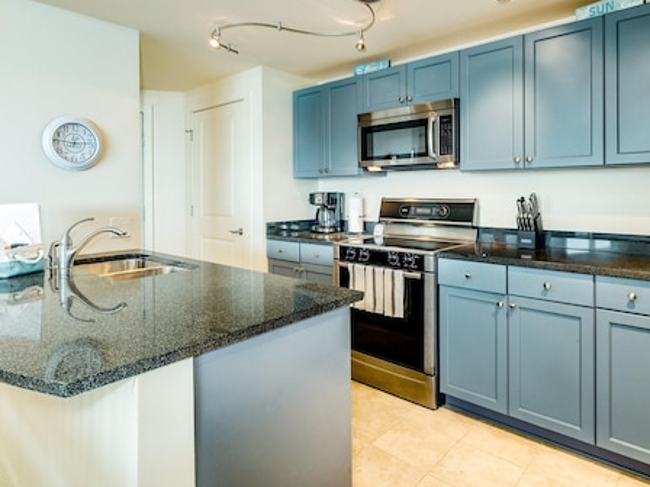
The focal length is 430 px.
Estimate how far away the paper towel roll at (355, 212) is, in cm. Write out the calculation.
Edges: (355, 194), (355, 234)
Physical size ≈ 32.5 cm
Apparent size = 234 - 194 = 40 px
Depth = focal length · physical size / apparent size = 430 · 32.5 / 40 = 349.4 cm
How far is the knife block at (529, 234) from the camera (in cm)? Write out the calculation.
Edges: (529, 214), (529, 250)
Physical size ≈ 22.1 cm
Apparent size = 250 - 214 = 36 px
Depth = focal length · physical size / apparent size = 430 · 22.1 / 36 = 264.0 cm
